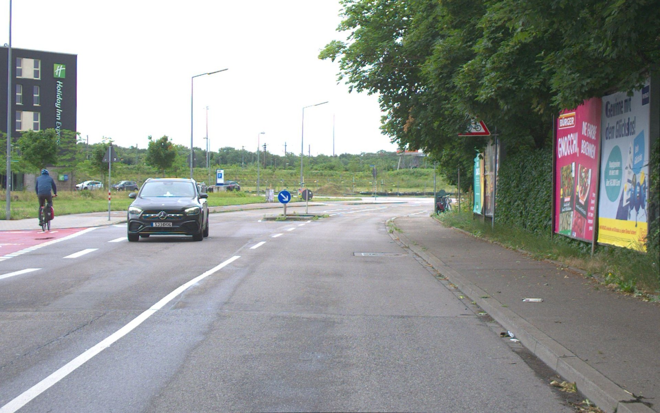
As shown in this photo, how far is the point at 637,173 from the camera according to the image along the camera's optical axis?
18.4m

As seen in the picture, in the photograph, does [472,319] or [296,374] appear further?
[472,319]

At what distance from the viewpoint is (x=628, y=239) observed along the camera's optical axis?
18.6 m

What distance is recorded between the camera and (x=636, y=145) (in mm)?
18634

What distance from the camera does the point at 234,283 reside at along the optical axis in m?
16.5

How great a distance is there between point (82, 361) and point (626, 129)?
40.3 ft

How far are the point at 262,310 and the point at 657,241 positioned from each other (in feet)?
16.3

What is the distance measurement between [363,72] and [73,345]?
1978 cm

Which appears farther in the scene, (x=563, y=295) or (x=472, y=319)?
(x=563, y=295)

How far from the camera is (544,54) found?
55.9ft

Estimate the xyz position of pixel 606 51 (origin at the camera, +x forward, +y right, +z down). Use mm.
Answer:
(14764, 3489, -1880)

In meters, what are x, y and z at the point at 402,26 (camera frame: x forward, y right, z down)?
(28.41, 1.79, -4.21)

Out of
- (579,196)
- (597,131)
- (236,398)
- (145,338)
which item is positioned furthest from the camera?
(579,196)

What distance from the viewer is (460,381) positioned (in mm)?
9066

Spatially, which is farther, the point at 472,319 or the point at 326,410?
the point at 472,319

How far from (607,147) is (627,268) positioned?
4.64 metres

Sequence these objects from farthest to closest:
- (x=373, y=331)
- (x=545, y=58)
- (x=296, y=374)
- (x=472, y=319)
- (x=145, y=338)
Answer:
1. (x=545, y=58)
2. (x=472, y=319)
3. (x=373, y=331)
4. (x=145, y=338)
5. (x=296, y=374)

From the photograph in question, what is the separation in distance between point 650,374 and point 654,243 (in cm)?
855

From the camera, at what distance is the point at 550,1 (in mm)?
13137

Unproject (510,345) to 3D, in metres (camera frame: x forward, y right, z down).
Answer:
(11.10, 1.72, 1.34)

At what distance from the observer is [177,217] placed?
2907cm

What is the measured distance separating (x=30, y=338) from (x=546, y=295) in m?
6.96

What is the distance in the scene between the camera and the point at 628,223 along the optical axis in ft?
61.6
